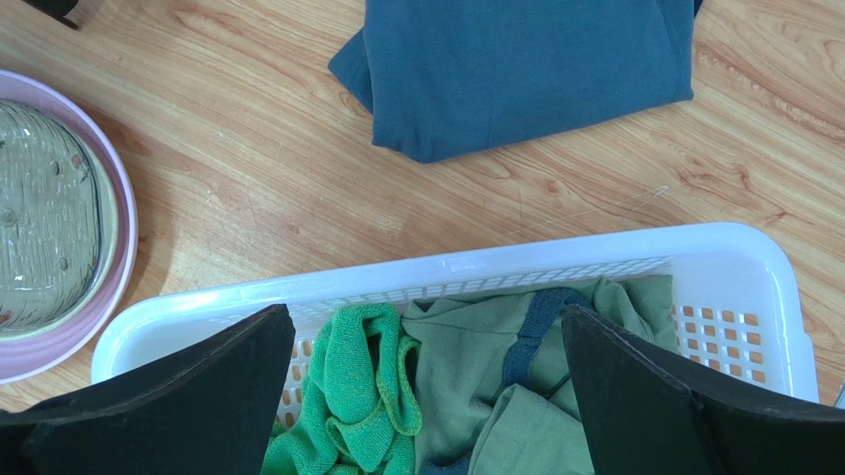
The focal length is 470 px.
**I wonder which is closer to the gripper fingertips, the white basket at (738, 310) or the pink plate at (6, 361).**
The white basket.

